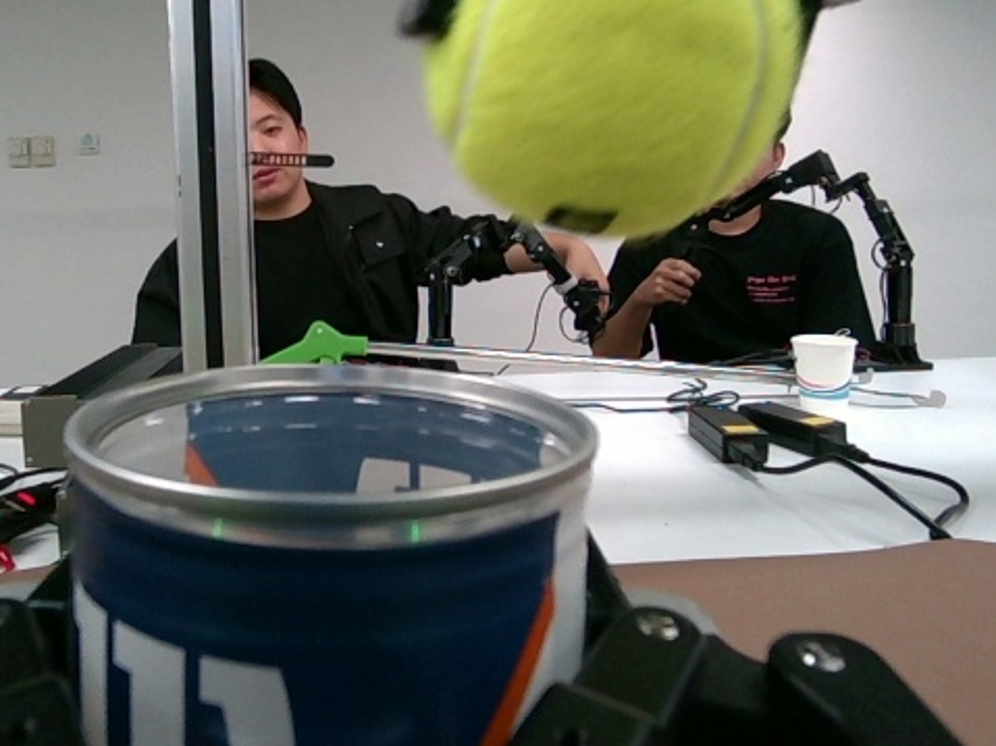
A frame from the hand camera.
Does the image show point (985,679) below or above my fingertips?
Point (985,679) appears below the fingertips in the image.

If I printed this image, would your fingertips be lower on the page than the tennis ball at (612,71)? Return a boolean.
True.

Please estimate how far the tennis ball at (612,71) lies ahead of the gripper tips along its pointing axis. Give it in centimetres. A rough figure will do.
About 6 centimetres along the axis.

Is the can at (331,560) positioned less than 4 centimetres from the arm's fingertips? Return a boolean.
False

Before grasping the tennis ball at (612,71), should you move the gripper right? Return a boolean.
True

